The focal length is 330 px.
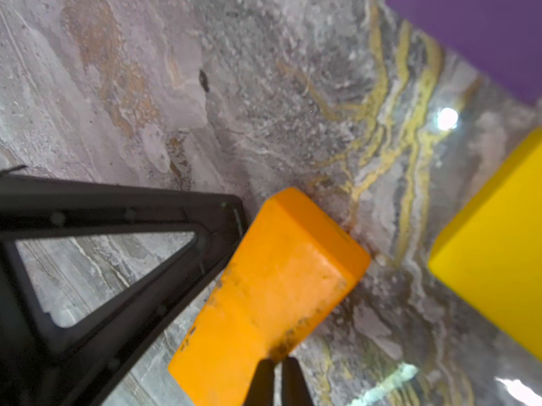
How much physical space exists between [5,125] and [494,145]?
0.726ft

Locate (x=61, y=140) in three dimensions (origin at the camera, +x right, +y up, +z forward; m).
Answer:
(-0.097, 0.027, 0.154)

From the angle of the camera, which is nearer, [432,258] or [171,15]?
[432,258]

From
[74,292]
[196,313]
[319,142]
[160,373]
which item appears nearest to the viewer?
[319,142]

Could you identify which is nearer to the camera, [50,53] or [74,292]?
[50,53]

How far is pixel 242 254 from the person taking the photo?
0.091 meters

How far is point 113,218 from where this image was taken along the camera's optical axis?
0.271 ft

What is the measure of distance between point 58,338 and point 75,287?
0.105m

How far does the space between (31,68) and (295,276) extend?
15.3 centimetres

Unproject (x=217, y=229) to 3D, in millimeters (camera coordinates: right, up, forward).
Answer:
(-16, -7, 99)

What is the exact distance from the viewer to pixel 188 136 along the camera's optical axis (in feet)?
0.363

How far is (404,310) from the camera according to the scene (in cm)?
8.7

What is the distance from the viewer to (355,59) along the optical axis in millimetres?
76

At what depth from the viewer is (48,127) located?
157 mm

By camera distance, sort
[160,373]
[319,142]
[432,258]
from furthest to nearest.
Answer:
1. [160,373]
2. [319,142]
3. [432,258]

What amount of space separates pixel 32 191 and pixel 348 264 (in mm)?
71

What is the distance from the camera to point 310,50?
8.1 cm

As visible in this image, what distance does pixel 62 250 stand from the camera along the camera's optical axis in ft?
0.603

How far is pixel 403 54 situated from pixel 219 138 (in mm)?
57

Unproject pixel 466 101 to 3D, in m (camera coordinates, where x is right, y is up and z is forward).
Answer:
(0.040, 0.019, 0.067)

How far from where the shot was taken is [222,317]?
10.1 centimetres

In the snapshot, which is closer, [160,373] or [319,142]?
[319,142]

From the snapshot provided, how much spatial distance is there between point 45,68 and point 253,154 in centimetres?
11.2
